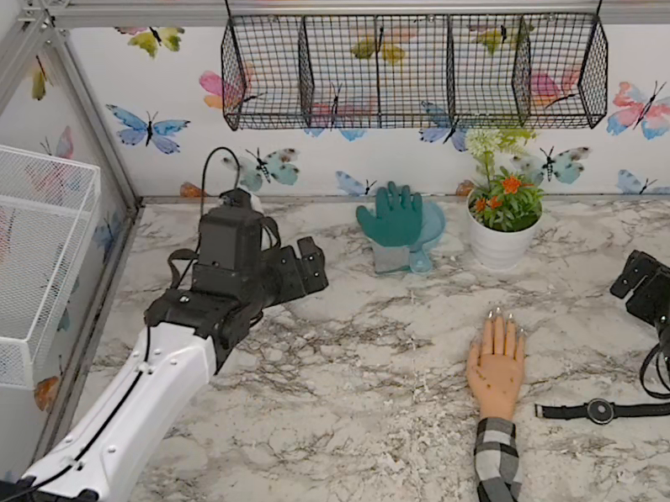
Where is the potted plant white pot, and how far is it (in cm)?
(504, 213), 102.6 cm
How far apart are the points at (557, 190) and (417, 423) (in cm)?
58.0
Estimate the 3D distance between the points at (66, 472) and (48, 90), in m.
0.773
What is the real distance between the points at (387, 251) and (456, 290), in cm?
14.4
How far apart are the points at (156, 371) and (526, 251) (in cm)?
74.0
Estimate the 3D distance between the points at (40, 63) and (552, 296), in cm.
90.7
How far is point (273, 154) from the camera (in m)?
1.197
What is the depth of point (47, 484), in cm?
43.4
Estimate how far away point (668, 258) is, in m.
1.149
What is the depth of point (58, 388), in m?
1.034
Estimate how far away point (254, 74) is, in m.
1.011
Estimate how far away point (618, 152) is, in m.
1.179
